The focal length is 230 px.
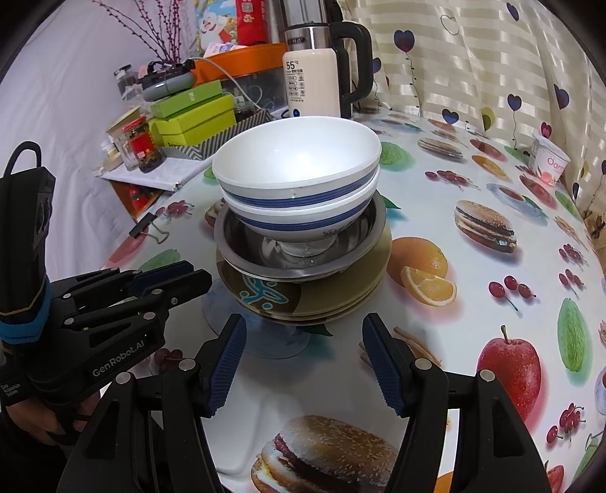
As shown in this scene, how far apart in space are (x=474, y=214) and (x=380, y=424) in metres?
0.260

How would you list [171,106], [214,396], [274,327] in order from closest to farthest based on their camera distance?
[214,396]
[274,327]
[171,106]

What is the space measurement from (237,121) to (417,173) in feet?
1.458

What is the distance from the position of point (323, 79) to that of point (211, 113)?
0.813 feet

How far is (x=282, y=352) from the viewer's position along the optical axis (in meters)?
0.165

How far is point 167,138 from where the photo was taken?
437mm

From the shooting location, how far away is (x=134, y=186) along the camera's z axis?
0.739 meters

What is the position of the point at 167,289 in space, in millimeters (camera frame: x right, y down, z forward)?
(-87, 20, 131)

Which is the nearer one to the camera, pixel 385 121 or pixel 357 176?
pixel 357 176

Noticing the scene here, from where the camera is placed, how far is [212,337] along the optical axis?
0.178m

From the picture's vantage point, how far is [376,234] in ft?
0.474

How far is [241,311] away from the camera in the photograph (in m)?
0.191

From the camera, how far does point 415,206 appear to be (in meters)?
0.249

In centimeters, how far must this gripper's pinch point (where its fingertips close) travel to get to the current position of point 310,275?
2.7

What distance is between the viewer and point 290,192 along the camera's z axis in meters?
0.108

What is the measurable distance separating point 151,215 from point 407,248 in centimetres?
36.1

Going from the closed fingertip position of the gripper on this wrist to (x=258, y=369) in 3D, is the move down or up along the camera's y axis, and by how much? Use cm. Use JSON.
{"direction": "down", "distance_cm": 4.7}

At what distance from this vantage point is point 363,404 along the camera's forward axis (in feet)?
0.433

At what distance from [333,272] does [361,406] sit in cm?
9.5

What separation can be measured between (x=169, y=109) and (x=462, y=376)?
22.78 inches

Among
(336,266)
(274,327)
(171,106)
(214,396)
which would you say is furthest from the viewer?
(171,106)

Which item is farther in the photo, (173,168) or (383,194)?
(173,168)

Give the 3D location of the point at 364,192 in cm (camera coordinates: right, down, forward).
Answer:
(3.5, -3.7, 12.5)

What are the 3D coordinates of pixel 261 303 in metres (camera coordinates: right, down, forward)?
(-0.028, 0.032, 0.156)

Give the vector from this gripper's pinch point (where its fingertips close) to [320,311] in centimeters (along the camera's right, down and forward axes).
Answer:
(1.0, -0.2, 1.9)

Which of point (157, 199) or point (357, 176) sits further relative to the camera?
point (157, 199)

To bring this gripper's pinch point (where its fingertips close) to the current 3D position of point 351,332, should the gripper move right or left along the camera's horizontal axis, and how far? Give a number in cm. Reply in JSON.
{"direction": "right", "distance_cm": 3.6}
